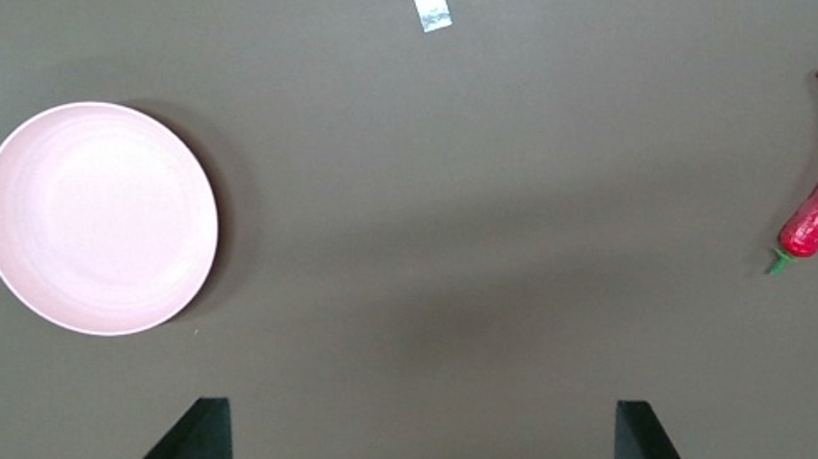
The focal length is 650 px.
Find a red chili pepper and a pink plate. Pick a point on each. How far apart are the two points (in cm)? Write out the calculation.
Red chili pepper: pixel (803, 236), depth: about 53.3 cm
Pink plate: pixel (96, 211), depth: about 55.6 cm
Offset in the image plane: about 59.5 cm
Depth offset = 55.6 - 53.3 = 2.3 cm
Distance = sqrt(offset in the image plane^2 + depth offset^2) = sqrt(59.5^2 + 2.3^2) = 59.5 cm
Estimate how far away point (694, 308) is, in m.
0.565
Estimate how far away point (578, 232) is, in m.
0.558
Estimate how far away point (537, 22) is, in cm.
53.7
